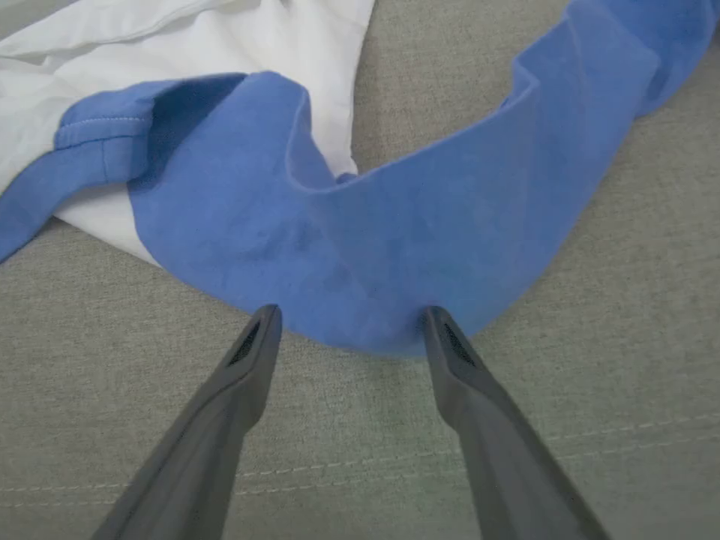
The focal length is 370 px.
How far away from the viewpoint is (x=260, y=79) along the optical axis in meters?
0.139

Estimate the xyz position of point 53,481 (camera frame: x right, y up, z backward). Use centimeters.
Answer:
(-11.6, -8.0, -13.4)

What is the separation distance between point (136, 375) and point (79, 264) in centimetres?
6.2

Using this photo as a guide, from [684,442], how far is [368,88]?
0.630 ft

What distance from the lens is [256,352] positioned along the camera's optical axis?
0.291 feet

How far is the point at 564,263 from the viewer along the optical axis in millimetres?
138

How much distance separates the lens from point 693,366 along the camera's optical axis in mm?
122

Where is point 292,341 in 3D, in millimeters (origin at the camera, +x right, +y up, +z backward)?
(-26, -28, -141)

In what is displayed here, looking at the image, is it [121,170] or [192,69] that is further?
[192,69]

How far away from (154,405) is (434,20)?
23.7 cm

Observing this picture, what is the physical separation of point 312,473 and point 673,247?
0.153 m

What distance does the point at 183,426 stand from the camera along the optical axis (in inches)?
2.74

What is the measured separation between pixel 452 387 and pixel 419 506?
0.219 ft

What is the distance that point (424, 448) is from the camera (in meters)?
0.126

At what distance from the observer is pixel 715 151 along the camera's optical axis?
0.473 feet

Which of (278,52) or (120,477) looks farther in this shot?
(278,52)

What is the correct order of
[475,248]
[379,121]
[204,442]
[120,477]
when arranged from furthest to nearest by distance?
1. [379,121]
2. [120,477]
3. [475,248]
4. [204,442]

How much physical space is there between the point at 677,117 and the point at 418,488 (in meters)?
0.183

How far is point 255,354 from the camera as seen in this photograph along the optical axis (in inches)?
3.47

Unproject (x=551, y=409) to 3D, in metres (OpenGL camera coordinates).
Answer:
(0.065, -0.047, -0.125)

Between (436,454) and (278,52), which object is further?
(278,52)

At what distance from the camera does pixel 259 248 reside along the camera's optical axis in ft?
0.442

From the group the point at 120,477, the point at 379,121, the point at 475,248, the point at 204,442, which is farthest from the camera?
the point at 379,121
